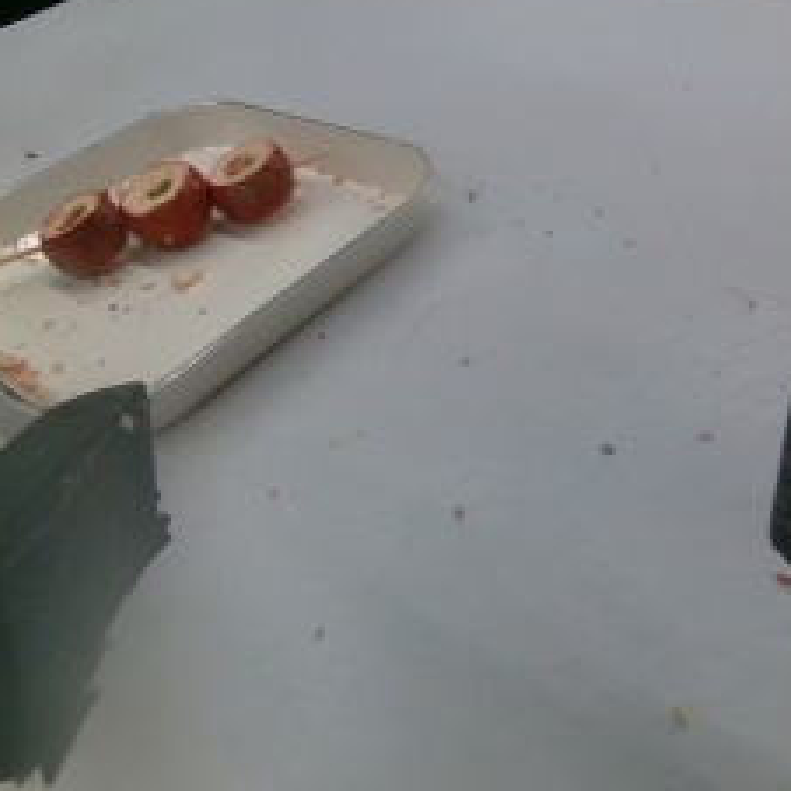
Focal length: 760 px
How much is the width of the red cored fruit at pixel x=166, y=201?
Just about 2.8 centimeters.
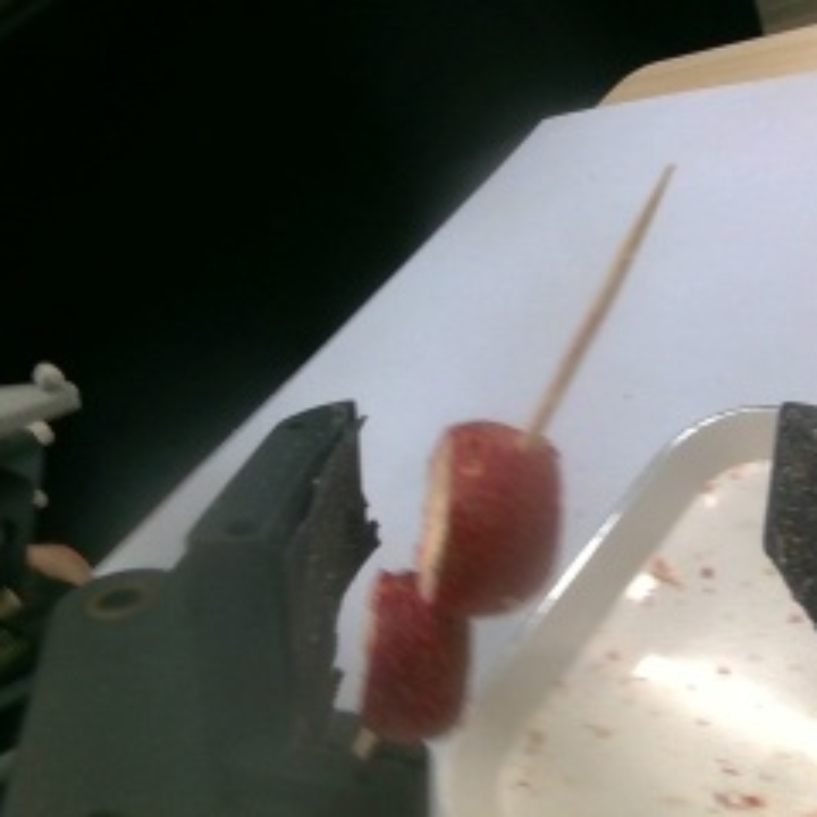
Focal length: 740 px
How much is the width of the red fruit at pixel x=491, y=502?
Just about 2.0 centimeters.
